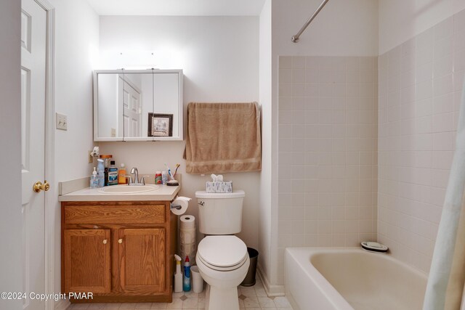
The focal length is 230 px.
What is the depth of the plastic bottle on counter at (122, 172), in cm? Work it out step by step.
Edges: (121, 163), (122, 184)
Physical span ~ 19.2 cm
Span in pixels = sqrt((122 - 121)**2 + (184 - 163)**2) = 21 px
Distance from the camera = focal length * physical span / span in pixels = 230 * 19.2 / 21 = 210.3 cm
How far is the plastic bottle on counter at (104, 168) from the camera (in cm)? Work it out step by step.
Edges: (105, 154), (100, 186)
Physical span ~ 29.2 cm
Span in pixels = sqrt((105 - 100)**2 + (186 - 154)**2) = 32 px
Distance from the camera = focal length * physical span / span in pixels = 230 * 29.2 / 32 = 209.9 cm
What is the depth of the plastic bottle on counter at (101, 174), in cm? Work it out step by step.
Edges: (100, 158), (100, 187)
Physical span ~ 24.7 cm
Span in pixels = 187 - 158 = 29 px
Distance from the camera = focal length * physical span / span in pixels = 230 * 24.7 / 29 = 195.9 cm
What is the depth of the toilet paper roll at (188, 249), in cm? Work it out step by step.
Edges: (184, 243), (184, 258)
Physical span ~ 12.9 cm
Span in pixels = 258 - 243 = 15 px
Distance from the camera = focal length * physical span / span in pixels = 230 * 12.9 / 15 = 197.8 cm
